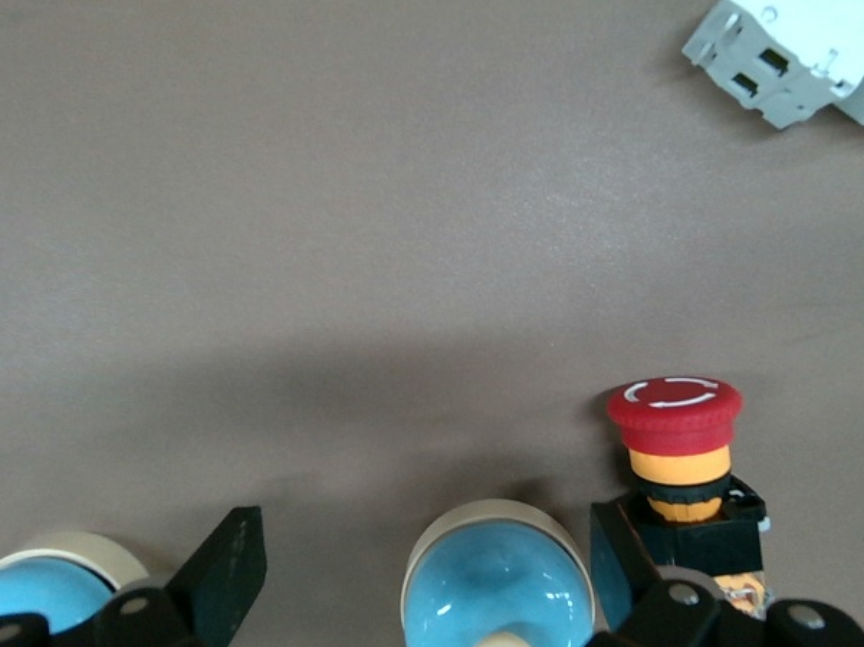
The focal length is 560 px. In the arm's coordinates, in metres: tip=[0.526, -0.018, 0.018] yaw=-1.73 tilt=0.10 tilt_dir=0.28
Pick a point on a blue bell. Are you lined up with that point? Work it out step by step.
Blue bell: at (498, 578)
Spot straight below the gripper: (434, 486)
Gap right in the picture ~ 0.021 m
Gap up in the picture ~ -0.016 m
Picture right, in the arm's axes = (cos(yaw), sin(yaw)) = (cos(-1.73), sin(-1.73)) = (-0.159, -0.987)
Picture up, in the arm's axes = (-sin(yaw), cos(yaw)) = (0.987, -0.159)
Move = gap right * picture right + gap up * picture up = 0.021 * (-0.159, -0.987) + (-0.016) * (0.987, -0.159) = (-0.019, -0.018) m
Goal = tip + move = (0.526, -0.018) + (-0.019, -0.018) = (0.507, -0.036) m
Length of the move = sqrt((-0.019)**2 + (-0.018)**2) = 0.026 m
Lined up (within 0.02 m)? 0.026 >= 0.02, so no
